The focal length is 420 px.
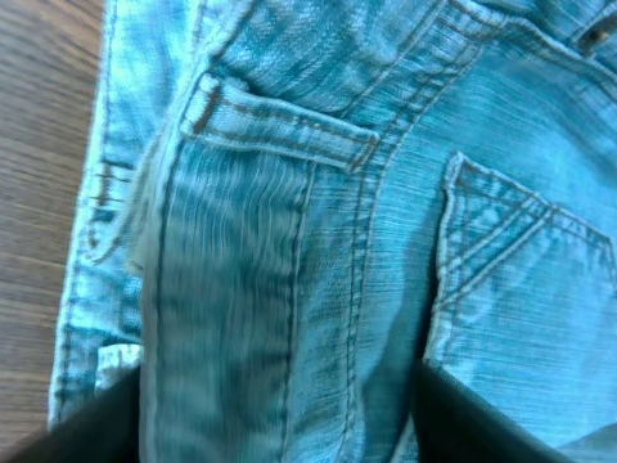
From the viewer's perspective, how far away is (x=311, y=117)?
140mm

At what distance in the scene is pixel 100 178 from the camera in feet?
0.390

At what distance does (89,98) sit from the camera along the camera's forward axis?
0.382 feet

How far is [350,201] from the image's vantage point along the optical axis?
0.154 m

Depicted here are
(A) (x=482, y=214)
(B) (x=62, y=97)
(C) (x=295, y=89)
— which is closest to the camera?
(B) (x=62, y=97)

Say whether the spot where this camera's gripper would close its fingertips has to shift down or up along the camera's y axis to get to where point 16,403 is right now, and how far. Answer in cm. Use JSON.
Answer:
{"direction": "down", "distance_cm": 1.9}

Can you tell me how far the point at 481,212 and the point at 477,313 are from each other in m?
0.046

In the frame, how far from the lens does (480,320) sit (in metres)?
0.194

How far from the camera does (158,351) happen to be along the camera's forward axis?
127 mm

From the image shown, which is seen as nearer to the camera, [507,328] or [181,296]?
[181,296]

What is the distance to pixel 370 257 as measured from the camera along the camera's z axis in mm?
162

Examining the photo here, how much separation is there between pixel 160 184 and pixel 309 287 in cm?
6.3

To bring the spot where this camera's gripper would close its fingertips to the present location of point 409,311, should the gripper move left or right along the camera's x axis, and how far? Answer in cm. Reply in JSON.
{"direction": "right", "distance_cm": 4.8}

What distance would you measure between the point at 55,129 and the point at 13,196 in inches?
0.88

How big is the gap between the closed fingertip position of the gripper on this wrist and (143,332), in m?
0.054

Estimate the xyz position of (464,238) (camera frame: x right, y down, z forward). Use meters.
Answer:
(0.067, 0.003, 0.182)

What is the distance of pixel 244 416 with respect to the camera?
144 mm

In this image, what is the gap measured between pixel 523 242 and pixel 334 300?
4.00 inches

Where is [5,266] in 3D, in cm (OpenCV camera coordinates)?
(-8.7, 1.0, 11.5)

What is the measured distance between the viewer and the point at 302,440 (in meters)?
0.157

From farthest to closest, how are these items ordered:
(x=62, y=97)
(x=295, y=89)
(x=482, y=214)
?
(x=482, y=214) → (x=295, y=89) → (x=62, y=97)

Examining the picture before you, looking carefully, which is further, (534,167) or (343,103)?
(534,167)

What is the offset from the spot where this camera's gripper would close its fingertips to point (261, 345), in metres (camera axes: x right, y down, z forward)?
(-0.011, 0.006, 0.049)

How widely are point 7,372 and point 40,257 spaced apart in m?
0.037

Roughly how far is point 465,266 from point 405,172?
5.4 cm

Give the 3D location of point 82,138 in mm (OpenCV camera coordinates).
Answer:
(-66, -27, 118)

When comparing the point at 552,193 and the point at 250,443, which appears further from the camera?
the point at 552,193
